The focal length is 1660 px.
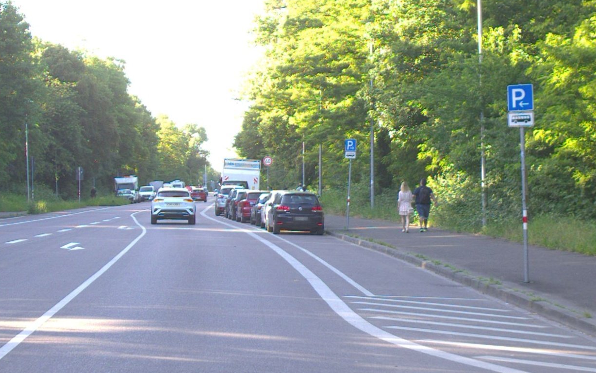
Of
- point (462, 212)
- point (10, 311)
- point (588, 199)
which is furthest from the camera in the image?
point (462, 212)

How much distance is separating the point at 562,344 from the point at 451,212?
4124 centimetres

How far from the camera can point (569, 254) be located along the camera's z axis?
3598 centimetres

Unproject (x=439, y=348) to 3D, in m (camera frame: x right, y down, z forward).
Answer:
(1.40, 1.60, 16.50)

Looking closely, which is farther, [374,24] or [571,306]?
[374,24]

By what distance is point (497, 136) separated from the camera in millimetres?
50539

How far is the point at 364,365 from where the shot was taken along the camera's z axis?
14.7 meters

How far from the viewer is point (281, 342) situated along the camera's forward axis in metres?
16.4

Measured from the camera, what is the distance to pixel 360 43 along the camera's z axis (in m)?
76.0

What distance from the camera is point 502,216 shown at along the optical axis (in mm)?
49580

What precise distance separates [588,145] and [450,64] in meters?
24.2

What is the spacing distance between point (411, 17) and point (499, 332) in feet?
183

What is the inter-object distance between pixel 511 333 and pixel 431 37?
45754mm

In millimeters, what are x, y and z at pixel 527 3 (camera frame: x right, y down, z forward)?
(7593, -6008, 55353)

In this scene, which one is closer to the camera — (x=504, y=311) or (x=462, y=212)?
(x=504, y=311)

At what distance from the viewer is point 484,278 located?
28.9 metres

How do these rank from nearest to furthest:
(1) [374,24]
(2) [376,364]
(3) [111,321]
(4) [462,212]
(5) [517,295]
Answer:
(2) [376,364] → (3) [111,321] → (5) [517,295] → (4) [462,212] → (1) [374,24]

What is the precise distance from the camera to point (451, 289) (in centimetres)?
2740

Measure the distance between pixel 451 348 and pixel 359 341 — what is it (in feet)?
3.29

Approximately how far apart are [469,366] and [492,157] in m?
36.0

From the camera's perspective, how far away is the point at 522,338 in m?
18.1

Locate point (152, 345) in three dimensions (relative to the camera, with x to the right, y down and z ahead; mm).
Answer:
(-1384, 1501, 15809)
